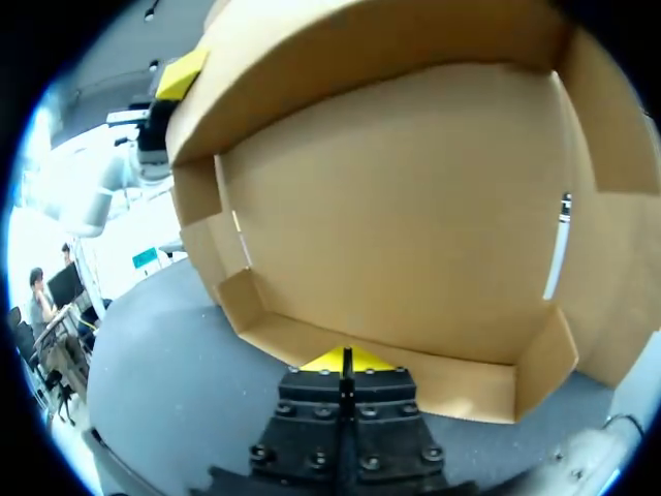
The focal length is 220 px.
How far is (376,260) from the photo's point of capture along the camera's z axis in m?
0.103

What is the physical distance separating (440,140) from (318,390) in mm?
102

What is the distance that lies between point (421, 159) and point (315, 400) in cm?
9.9

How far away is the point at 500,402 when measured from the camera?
0.065 meters

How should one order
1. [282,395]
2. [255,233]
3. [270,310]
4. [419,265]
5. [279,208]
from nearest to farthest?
[282,395] → [419,265] → [279,208] → [255,233] → [270,310]

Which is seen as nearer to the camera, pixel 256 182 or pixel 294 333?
pixel 256 182

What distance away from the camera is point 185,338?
6.02 inches

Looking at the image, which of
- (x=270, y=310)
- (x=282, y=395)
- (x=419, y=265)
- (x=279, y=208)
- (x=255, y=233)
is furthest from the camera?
(x=270, y=310)

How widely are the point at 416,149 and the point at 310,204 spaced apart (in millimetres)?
60

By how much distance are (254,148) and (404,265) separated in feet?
0.370

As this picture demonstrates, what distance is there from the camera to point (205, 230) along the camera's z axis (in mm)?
185

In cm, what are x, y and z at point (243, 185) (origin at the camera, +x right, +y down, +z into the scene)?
(-7.2, -5.6, 13.2)

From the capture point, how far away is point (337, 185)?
9.6 centimetres

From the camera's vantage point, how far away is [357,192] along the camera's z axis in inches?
3.65

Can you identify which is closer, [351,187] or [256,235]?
[351,187]

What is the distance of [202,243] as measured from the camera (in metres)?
0.188

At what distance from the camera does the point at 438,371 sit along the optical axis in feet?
0.308

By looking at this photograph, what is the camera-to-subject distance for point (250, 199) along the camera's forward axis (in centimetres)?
13.4

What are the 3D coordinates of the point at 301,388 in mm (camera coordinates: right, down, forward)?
(-17, 45, 70)

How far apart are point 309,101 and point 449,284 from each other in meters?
0.105

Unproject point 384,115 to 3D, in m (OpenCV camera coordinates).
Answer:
(0.016, -0.060, 0.071)

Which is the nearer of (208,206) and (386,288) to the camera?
(386,288)

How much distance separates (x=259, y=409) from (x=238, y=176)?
0.489 feet
